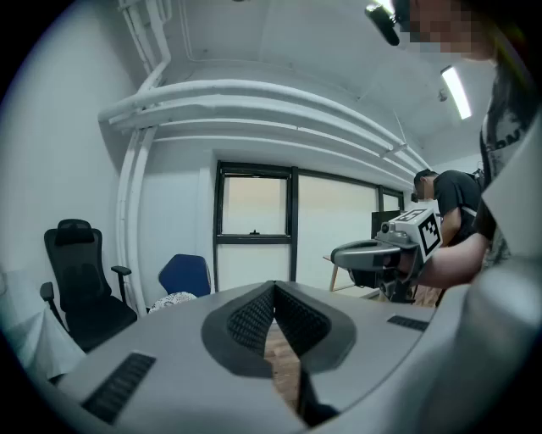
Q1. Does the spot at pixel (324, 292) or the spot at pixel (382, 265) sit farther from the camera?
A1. the spot at pixel (382, 265)

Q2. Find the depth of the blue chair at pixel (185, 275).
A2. about 82.2 centimetres

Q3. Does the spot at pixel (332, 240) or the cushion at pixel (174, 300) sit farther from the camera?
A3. the spot at pixel (332, 240)

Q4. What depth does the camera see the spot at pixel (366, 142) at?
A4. about 114.6 centimetres

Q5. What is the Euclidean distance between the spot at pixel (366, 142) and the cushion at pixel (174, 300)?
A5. about 237.7 centimetres

